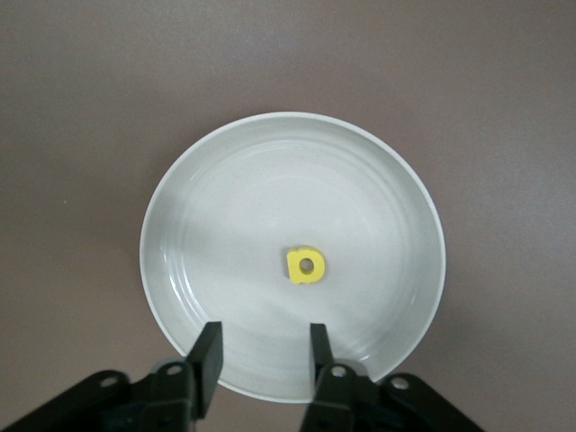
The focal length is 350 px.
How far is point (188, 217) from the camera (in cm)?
23.8
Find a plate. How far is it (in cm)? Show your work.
Position in the image: (274, 184)
Edge pixels: (148, 298), (435, 211)
Size in the image = sqrt((435 - 148)^2 + (298 - 211)^2) = 300 px
Real size ≈ 19.6 cm
Depth = focal length * real size / size in the image = 350 * 19.6 / 300 = 22.9 cm
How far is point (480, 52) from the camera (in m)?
0.215
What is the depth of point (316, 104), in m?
0.227
